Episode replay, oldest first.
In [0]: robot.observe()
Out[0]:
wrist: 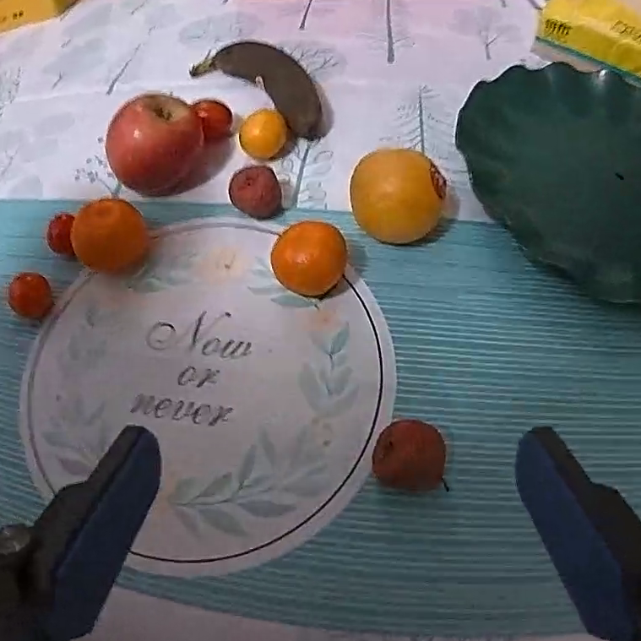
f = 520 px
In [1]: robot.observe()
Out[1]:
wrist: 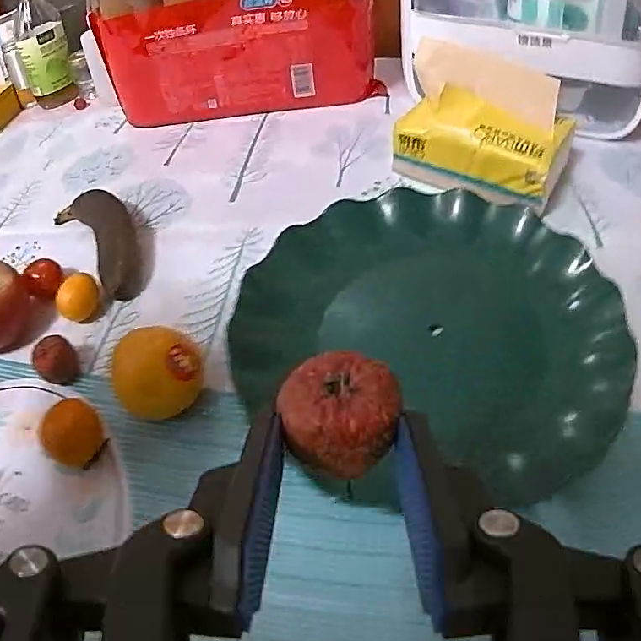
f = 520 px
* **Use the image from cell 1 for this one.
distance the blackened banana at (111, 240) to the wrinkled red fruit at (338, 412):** 12.1 inches.
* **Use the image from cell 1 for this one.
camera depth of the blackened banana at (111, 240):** 14.1 inches.
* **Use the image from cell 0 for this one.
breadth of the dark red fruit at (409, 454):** 1.2 inches.
